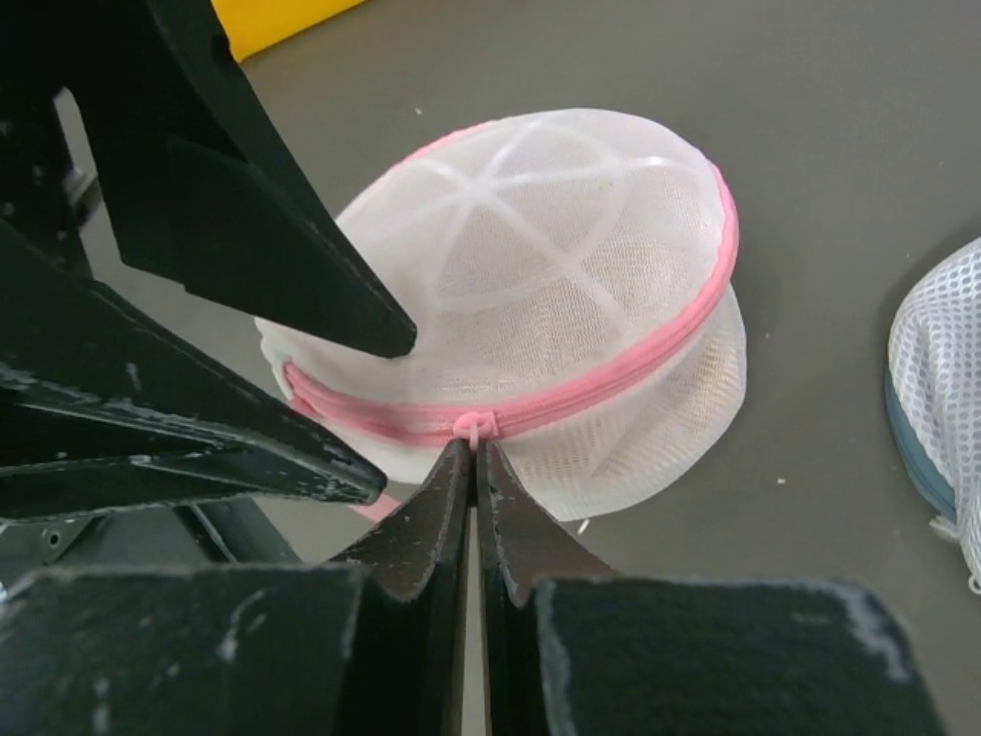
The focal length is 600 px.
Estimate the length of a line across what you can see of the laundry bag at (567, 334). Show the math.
Physical span ≈ 13.8 cm
Endpoints: (374, 184), (711, 446)
Span in pixels = √((711 − 374)² + (446 − 184)²) = 427 px
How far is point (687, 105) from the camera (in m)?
0.307
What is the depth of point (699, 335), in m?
0.165
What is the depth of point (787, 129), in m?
0.291
